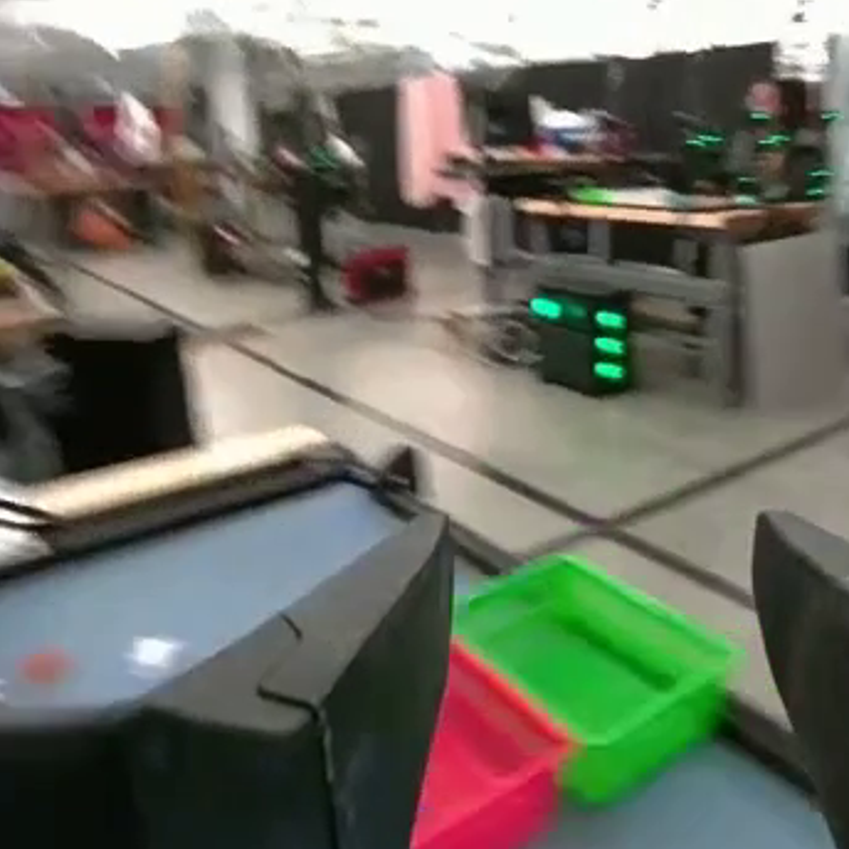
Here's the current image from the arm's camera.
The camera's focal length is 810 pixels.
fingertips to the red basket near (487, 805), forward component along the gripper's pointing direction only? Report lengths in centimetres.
17.4 cm forward.
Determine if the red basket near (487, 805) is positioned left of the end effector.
Yes.
